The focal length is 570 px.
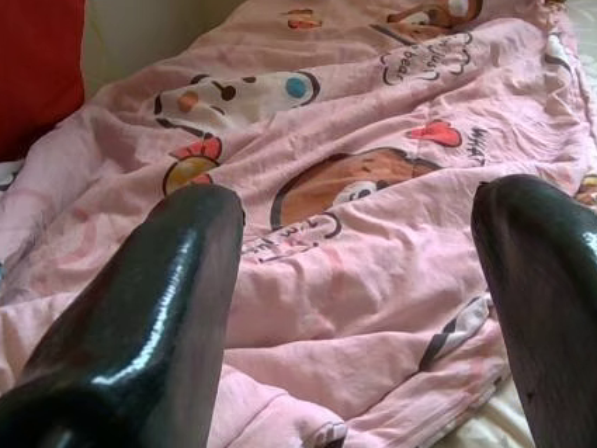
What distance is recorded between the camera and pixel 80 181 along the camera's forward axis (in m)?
0.66

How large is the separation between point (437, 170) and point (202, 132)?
294mm

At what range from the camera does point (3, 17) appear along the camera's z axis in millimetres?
619

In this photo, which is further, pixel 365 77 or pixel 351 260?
pixel 365 77

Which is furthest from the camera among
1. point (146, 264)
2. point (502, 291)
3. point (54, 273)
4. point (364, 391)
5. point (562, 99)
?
point (562, 99)

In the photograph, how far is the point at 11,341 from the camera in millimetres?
427

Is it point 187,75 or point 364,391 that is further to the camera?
point 187,75

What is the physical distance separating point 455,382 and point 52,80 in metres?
0.61

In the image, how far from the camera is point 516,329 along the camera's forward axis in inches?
3.34

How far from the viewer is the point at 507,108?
738 millimetres

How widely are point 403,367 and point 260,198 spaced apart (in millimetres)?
262

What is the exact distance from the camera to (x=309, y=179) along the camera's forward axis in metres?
0.64

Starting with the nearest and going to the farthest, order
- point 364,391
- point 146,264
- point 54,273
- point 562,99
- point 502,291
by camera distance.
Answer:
1. point 146,264
2. point 502,291
3. point 364,391
4. point 54,273
5. point 562,99

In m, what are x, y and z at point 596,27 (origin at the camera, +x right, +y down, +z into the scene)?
(0.521, -0.344, 0.953)

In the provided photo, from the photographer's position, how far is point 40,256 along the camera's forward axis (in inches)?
21.96

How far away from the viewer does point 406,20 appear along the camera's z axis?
90.5 centimetres

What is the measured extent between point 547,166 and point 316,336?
12.61 inches

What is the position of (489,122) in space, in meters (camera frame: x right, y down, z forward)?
(0.243, -0.129, 0.709)

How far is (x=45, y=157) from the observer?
667mm

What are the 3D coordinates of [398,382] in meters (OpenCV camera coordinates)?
(0.075, 0.120, 0.428)

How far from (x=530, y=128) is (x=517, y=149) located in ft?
0.17

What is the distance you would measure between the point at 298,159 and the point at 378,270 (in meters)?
0.22
